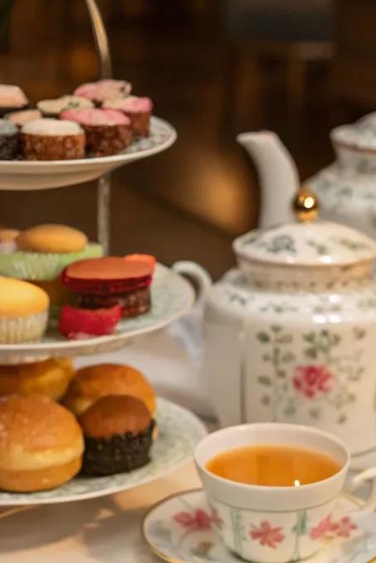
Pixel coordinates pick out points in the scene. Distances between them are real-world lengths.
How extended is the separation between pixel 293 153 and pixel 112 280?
4235 millimetres

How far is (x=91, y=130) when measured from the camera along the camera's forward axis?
1.06m

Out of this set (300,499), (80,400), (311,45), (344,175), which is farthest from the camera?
(311,45)

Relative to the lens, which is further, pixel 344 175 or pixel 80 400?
pixel 344 175

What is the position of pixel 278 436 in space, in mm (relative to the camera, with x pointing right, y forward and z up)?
(66, 1029, -112)

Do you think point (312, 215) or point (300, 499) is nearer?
point (300, 499)

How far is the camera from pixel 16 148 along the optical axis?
1.04m

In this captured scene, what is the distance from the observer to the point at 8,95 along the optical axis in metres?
1.12

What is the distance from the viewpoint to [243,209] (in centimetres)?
424

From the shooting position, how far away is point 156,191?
4.47m

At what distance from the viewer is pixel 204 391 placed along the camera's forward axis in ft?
4.04

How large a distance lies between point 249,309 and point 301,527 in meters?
0.23

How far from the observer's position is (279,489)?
0.94 meters

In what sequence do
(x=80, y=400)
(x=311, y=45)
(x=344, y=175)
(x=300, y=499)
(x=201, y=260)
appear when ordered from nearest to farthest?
(x=300, y=499)
(x=80, y=400)
(x=344, y=175)
(x=201, y=260)
(x=311, y=45)

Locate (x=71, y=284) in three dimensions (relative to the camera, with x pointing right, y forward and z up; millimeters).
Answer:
(-89, 1087, -2)

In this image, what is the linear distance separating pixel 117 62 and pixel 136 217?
3.58 metres

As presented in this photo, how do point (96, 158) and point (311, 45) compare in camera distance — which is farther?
point (311, 45)

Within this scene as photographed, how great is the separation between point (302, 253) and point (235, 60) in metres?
4.41

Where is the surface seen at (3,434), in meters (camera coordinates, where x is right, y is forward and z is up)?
(-0.13, 1.02, -0.11)

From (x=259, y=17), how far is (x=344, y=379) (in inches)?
171

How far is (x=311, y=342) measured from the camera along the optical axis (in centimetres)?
112

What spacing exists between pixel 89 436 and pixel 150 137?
237mm

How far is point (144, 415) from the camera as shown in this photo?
3.55 feet
